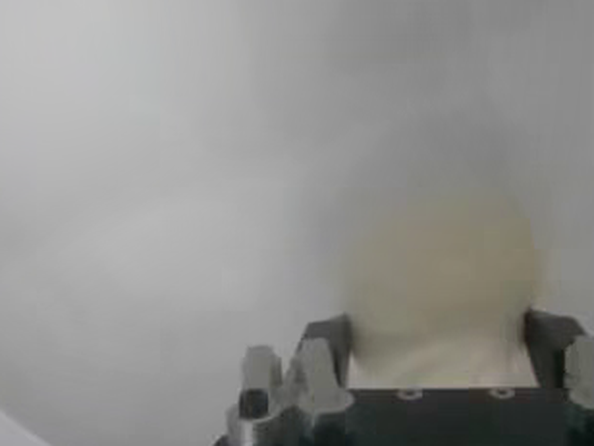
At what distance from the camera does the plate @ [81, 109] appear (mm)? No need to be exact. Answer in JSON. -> {"result_mm": 219}
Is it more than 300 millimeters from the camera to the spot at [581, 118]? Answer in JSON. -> {"result": false}
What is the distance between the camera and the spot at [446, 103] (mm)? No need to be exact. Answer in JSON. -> {"result_mm": 227}
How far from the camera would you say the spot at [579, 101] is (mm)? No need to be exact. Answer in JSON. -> {"result_mm": 230}
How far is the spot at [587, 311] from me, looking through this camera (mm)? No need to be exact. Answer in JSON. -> {"result_mm": 245}
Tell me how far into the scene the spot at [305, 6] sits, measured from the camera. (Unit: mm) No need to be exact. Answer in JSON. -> {"result_mm": 218}
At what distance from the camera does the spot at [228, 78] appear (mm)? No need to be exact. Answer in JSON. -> {"result_mm": 220}
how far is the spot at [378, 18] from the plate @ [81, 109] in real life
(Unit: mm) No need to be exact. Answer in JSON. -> {"result_mm": 103}
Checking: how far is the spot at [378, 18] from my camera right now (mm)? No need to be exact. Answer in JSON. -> {"result_mm": 220}
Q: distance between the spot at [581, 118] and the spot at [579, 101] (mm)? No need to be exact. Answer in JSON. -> {"result_mm": 7}
